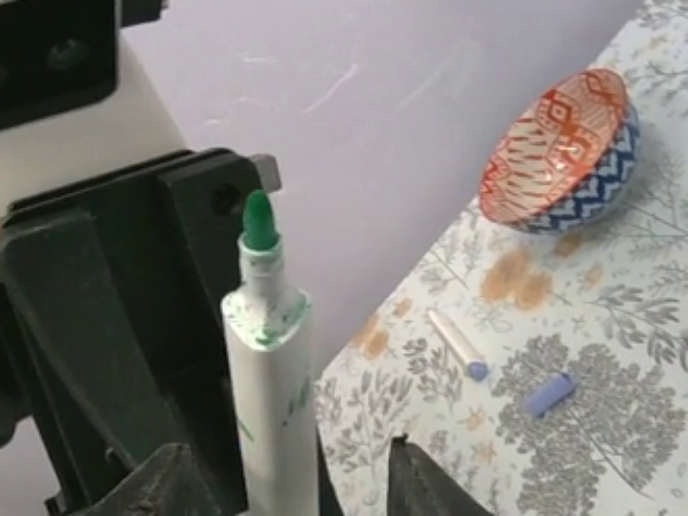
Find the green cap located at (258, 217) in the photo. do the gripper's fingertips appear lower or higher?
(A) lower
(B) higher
(A) lower
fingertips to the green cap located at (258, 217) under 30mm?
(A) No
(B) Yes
(A) No
